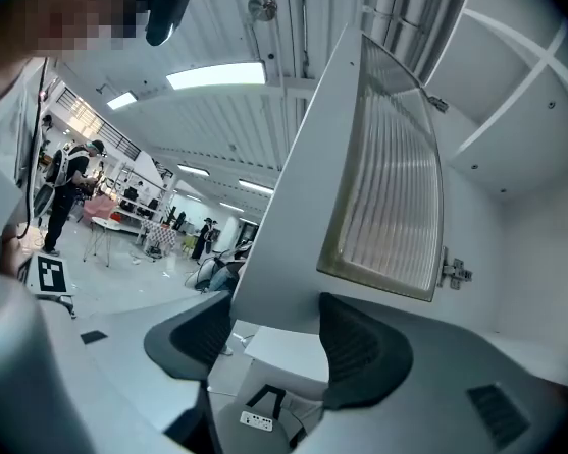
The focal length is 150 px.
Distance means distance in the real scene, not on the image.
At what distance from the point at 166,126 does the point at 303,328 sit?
4.154 meters

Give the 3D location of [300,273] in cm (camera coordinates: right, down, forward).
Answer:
(1.0, 2.9, 9.5)

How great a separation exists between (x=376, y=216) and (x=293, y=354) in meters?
1.065

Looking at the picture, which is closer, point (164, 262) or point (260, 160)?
point (260, 160)

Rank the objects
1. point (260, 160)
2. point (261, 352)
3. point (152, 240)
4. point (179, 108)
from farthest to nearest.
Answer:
1. point (152, 240)
2. point (260, 160)
3. point (179, 108)
4. point (261, 352)

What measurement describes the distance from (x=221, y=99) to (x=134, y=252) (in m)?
4.053

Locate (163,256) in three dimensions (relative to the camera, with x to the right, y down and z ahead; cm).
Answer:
(-353.2, 89.1, 382.3)

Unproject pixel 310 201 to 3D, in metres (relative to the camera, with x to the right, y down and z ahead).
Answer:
(0.017, -0.017, 0.098)

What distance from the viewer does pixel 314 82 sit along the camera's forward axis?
1.118 m

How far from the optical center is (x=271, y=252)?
0.091 m

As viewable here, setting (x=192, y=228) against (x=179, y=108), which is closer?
(x=179, y=108)

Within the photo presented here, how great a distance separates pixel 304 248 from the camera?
9.7cm

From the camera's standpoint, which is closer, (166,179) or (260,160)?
(260,160)

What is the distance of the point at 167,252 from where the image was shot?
3946 mm

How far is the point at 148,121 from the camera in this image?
2353 millimetres

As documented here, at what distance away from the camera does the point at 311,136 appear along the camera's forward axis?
0.331ft

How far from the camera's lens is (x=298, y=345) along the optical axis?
949mm

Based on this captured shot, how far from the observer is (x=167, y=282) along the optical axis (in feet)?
8.614

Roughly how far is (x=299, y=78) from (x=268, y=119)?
2.629 ft

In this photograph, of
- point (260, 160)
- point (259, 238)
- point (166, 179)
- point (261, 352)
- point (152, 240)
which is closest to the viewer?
point (259, 238)

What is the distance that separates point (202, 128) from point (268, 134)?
136.9cm

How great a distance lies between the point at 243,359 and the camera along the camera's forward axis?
4.759 feet

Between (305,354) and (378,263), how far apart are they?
1.088 meters
